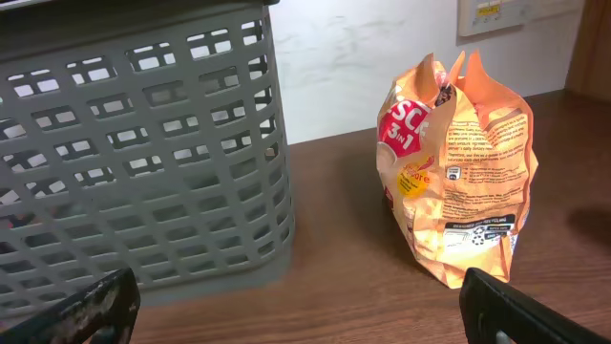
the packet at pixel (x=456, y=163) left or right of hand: Right
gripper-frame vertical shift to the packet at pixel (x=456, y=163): Down by 0.9 inches
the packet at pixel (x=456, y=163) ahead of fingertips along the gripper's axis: 5.8 inches
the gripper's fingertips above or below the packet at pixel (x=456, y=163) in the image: Below
